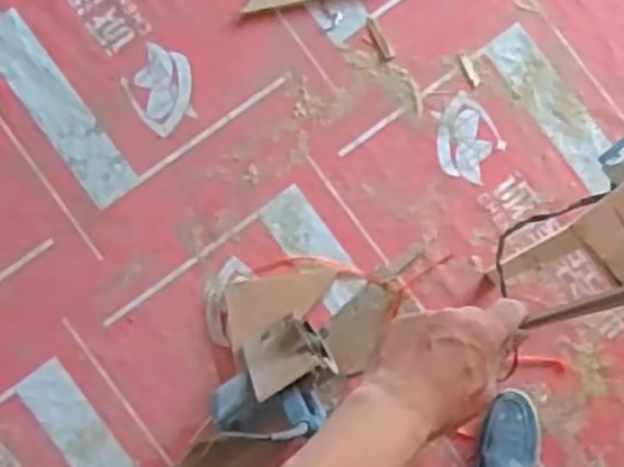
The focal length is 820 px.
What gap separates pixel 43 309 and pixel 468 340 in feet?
3.57

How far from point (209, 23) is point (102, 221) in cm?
39.1

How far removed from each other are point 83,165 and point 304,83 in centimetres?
40.4

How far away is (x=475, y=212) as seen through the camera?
143.5 centimetres

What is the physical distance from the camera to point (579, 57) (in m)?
1.44

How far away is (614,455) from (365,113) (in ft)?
2.46

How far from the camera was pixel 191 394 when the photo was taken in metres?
1.44

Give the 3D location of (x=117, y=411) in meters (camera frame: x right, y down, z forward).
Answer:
(-0.329, 0.308, 1.450)

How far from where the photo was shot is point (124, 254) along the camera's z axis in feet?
4.78

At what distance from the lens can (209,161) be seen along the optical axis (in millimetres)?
1468

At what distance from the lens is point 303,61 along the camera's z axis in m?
1.47

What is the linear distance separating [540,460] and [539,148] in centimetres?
55.4

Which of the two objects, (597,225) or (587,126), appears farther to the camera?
(587,126)

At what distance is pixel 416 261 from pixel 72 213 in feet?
1.94

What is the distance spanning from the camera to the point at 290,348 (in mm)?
1303

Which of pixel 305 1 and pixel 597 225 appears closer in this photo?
pixel 597 225

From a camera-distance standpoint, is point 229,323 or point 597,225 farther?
point 229,323

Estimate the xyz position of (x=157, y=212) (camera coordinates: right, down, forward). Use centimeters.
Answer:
(-26.0, -3.4, 146.6)

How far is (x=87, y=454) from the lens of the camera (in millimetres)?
1444

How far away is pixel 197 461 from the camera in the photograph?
1424 mm

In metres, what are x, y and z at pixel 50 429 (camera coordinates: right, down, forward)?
(-0.437, 0.334, 1.438)
